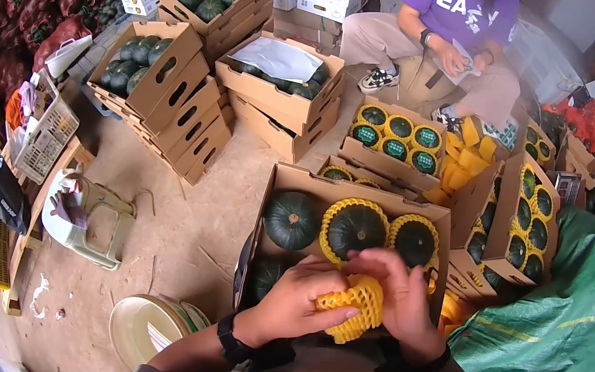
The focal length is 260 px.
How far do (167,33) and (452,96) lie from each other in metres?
1.23

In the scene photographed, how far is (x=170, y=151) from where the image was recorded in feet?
2.31

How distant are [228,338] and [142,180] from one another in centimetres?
86.5

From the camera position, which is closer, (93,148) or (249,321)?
(249,321)

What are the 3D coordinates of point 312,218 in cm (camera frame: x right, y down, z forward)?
(2.5, 5.5, 42.3)

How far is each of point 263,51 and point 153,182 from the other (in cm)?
63.9

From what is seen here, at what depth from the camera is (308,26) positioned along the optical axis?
1102 millimetres

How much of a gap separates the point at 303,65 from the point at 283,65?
6.5 centimetres

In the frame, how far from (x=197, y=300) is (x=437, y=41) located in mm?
1134

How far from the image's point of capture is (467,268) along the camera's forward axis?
0.54 meters

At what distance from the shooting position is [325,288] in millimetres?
235

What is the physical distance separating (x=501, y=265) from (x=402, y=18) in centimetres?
87.7

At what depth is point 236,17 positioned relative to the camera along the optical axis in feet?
2.16

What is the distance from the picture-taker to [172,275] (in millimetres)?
749

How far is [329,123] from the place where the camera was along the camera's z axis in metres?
0.94

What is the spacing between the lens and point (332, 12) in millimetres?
944

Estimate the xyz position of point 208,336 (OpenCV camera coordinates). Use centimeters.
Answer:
(-11.2, 18.3, 25.7)

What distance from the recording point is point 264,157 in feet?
3.02

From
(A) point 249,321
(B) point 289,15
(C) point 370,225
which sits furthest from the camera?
(B) point 289,15

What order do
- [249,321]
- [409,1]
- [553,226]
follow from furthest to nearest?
[409,1], [553,226], [249,321]

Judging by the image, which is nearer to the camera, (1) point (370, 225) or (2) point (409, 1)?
(1) point (370, 225)

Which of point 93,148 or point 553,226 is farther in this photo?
point 93,148

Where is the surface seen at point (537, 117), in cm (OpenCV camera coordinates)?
(150.1, -39.9, 101.7)
